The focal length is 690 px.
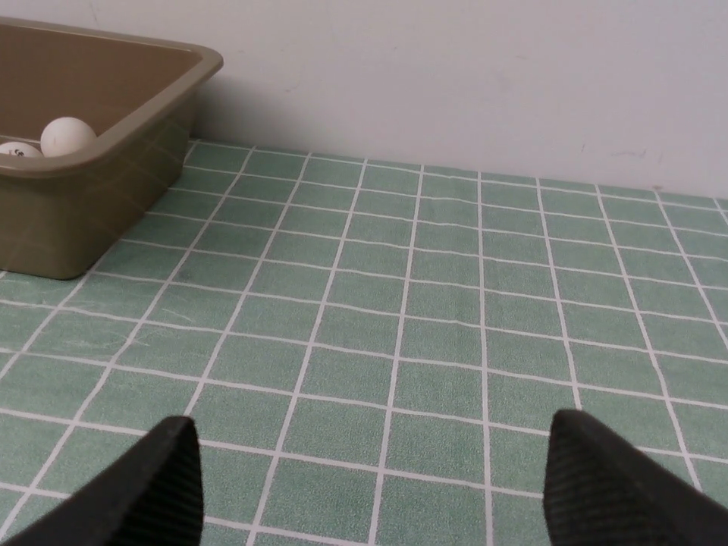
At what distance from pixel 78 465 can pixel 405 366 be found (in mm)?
168

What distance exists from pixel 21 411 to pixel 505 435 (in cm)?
23.1

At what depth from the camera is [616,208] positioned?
556 millimetres

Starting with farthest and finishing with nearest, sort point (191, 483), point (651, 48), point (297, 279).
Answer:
point (651, 48)
point (297, 279)
point (191, 483)

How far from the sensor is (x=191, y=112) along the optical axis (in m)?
0.502

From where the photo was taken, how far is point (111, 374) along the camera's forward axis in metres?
0.348

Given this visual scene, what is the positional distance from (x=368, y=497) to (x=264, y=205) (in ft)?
0.899

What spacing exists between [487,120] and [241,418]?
1.143 feet

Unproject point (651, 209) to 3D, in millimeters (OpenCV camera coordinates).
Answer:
(230, -51, 558)

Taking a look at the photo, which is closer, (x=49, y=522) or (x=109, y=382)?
(x=49, y=522)

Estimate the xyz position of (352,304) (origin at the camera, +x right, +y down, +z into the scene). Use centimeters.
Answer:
(-0.7, 1.9, 41.7)

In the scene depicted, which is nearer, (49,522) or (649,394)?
(49,522)

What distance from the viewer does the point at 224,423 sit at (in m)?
0.326

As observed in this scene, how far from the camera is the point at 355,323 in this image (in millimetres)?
401

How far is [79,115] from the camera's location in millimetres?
549

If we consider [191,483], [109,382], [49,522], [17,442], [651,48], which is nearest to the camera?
[49,522]

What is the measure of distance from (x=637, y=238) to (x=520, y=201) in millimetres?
92

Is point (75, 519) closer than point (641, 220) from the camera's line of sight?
Yes

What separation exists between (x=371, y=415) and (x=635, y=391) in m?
0.145

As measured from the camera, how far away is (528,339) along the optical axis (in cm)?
40.3

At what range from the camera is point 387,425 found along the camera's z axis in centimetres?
33.5

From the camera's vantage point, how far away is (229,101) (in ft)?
1.919

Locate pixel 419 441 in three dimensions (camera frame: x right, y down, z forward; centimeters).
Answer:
(2.7, 8.1, 32.8)
